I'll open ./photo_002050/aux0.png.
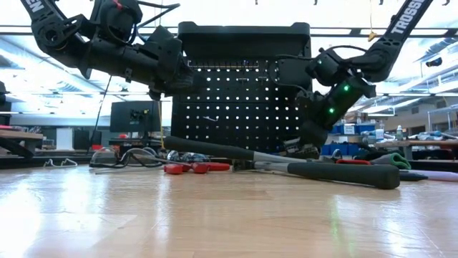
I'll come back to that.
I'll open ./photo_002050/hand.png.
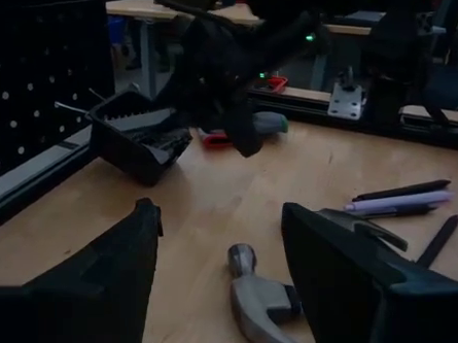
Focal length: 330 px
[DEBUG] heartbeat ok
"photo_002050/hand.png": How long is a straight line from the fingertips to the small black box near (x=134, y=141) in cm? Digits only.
28.9
